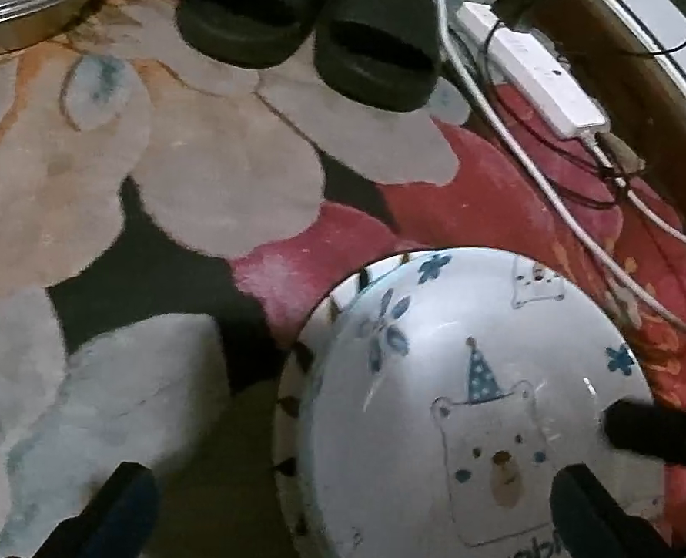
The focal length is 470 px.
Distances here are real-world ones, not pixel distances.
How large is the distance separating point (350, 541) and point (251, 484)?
0.060 metres

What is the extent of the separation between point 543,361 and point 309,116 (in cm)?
20.5

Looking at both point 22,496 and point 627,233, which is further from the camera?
point 627,233

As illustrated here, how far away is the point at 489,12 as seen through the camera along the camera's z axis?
0.440 m

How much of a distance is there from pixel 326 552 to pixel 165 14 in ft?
1.168

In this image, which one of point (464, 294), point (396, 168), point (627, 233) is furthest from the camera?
point (627, 233)

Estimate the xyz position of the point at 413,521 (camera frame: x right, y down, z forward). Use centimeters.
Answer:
(2.8, 9.6, 16.9)

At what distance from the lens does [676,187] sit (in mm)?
475

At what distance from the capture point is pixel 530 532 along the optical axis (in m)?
0.182

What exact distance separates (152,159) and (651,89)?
0.567 metres

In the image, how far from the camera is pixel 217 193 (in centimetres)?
24.4

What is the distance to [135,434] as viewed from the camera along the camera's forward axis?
176mm

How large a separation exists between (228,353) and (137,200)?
0.306 feet

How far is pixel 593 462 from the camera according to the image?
0.668ft

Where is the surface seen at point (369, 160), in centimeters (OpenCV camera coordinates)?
(1.6, -7.6, 29.6)

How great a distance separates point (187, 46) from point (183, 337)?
210 mm

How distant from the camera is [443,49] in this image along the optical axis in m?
0.401

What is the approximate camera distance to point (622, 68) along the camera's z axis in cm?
49.5

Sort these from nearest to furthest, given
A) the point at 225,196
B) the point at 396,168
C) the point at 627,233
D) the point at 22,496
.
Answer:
the point at 22,496 < the point at 225,196 < the point at 396,168 < the point at 627,233

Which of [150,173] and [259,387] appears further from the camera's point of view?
[150,173]

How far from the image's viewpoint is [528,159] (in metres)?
0.354

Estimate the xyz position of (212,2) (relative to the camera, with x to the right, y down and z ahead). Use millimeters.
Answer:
(-94, -200, 291)

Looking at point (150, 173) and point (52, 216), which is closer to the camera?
point (52, 216)
